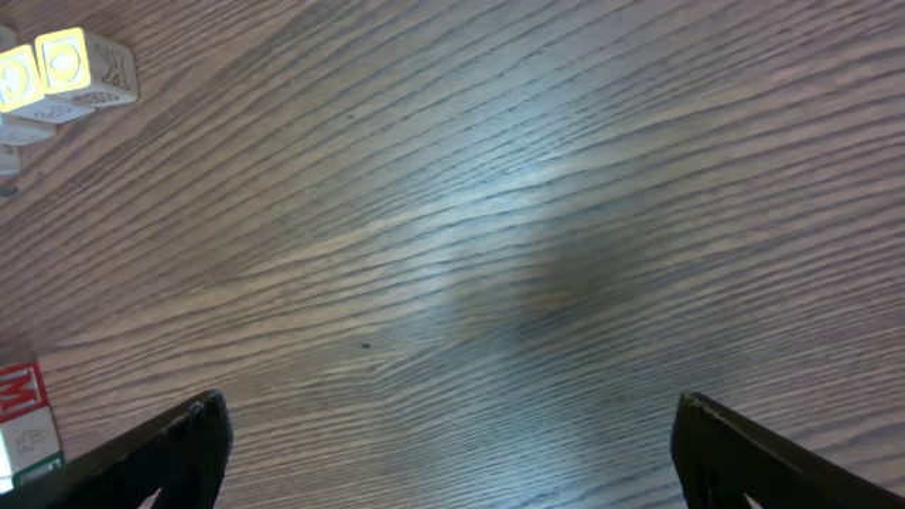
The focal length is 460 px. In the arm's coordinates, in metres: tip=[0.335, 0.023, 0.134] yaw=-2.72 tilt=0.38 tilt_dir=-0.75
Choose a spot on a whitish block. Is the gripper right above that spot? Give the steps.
Whitish block: pixel (86, 64)
Going straight down, the gripper lands at: (493, 300)
Offset right in the image ≈ -0.207 m
Offset up in the image ≈ 0.119 m
Image right, in the arm's axes = (cos(yaw), sin(yaw)) = (cos(-2.72), sin(-2.72)) = (-0.912, -0.409)
Image up, in the arm's axes = (-sin(yaw), cos(yaw)) = (0.409, -0.912)
Move = offset right × image right + offset up × image up = -0.207 × (-0.912, -0.409) + 0.119 × (0.409, -0.912) = (0.237, -0.024) m
New position = tip + move = (0.335, 0.023) + (0.237, -0.024) = (0.572, -0.001) m
Length of the move = √(0.237² + (-0.024)²) = 0.238 m
Lined up (within 0.02 m)? 0.238 ≥ 0.02, so no
